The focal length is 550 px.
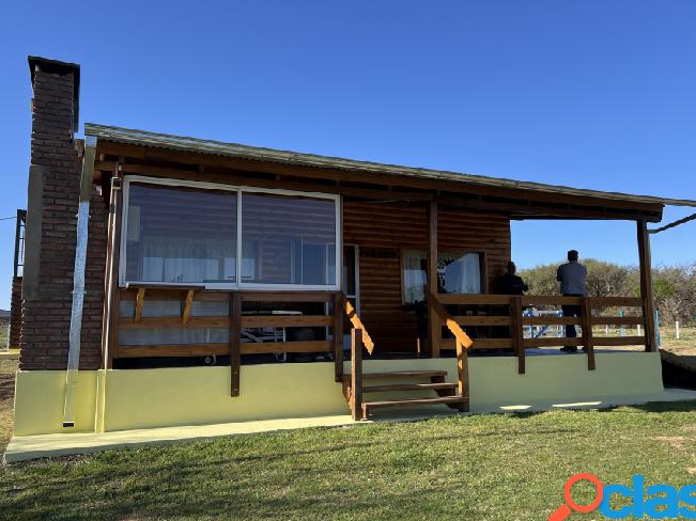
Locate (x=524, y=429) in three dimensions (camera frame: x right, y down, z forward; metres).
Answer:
(1.91, 1.83, 6.00)

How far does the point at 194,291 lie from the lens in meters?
6.52

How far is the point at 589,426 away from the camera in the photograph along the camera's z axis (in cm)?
617

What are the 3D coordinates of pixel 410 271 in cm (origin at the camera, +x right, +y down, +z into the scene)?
(118, 21, 1054)

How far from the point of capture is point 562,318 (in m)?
8.57

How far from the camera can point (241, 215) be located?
6.97 meters

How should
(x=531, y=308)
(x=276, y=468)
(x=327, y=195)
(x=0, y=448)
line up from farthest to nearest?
(x=531, y=308) > (x=327, y=195) > (x=0, y=448) > (x=276, y=468)

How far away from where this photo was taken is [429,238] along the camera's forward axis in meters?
7.94

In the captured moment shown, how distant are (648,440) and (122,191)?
6.26 meters

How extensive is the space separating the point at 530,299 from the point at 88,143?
20.5 feet

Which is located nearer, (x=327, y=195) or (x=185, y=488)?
(x=185, y=488)

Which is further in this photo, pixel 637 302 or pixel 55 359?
pixel 637 302

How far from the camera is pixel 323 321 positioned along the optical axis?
7.11 meters

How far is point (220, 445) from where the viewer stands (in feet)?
17.4

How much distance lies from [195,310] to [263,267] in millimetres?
980

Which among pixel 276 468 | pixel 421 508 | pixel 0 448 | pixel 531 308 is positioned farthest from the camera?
pixel 531 308

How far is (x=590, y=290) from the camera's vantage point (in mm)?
36195

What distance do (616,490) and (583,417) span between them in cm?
272

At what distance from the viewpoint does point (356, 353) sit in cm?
664

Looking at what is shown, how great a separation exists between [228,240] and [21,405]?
2.82m

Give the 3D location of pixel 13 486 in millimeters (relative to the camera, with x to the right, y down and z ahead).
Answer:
(-2573, 1737, 4344)

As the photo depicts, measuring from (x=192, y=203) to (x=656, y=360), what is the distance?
783cm
